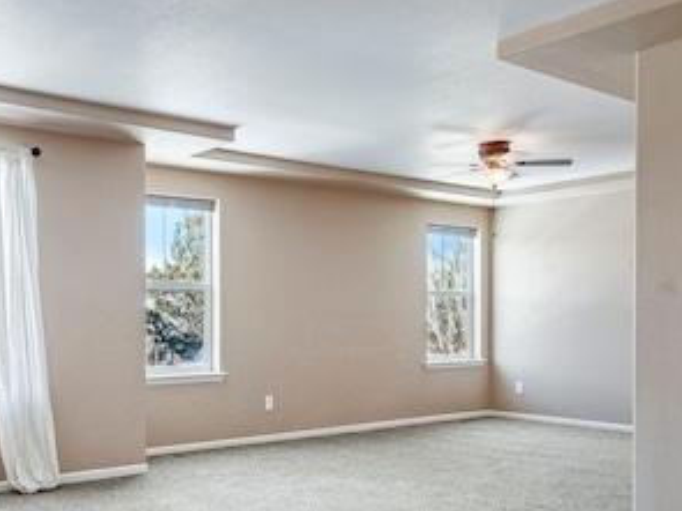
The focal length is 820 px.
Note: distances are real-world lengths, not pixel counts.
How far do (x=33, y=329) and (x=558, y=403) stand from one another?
576 centimetres

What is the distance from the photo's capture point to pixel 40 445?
5.04m

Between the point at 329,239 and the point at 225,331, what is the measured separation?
4.92 ft

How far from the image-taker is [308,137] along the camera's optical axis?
20.8ft

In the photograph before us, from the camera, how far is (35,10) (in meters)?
3.64

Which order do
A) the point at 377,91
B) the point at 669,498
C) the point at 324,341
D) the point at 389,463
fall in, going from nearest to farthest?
1. the point at 669,498
2. the point at 377,91
3. the point at 389,463
4. the point at 324,341

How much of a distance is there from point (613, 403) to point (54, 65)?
6280 mm

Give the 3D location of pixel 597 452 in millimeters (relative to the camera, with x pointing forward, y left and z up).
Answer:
(6911, -2081, -1626)

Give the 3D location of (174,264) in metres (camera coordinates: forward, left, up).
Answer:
(6.87, 1.41, -0.08)

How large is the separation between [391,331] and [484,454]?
203cm

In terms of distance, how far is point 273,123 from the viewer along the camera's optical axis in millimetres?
5864

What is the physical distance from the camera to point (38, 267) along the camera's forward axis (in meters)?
5.25

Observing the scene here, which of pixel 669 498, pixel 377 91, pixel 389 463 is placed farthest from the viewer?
pixel 389 463

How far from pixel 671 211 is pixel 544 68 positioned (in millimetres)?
966

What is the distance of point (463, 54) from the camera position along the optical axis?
176 inches

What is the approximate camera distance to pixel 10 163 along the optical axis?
16.9 ft

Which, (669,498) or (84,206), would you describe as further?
(84,206)

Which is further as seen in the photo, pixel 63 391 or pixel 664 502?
pixel 63 391

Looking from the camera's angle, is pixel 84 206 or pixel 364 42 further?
pixel 84 206

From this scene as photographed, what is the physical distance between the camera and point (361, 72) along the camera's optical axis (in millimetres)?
4739

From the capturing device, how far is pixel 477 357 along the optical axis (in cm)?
946

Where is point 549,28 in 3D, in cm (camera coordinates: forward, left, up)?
(406, -94, 103)

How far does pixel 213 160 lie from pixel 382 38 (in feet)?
9.28
